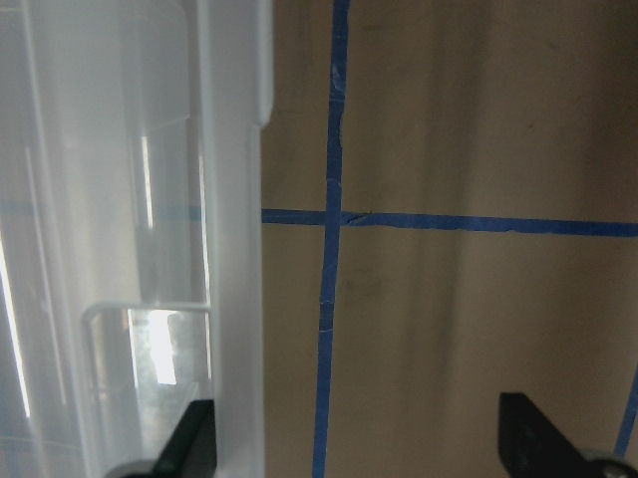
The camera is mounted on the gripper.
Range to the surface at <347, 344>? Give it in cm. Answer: Approx. 34.1 centimetres
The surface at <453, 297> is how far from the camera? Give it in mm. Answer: Approx. 330 millimetres
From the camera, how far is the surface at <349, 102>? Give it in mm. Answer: Approx. 293 millimetres
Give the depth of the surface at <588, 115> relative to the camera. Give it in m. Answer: Approx. 0.295 metres
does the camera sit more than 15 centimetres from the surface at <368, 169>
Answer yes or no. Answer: Yes
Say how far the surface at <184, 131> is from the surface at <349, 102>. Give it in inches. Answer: Approx. 4.2 inches
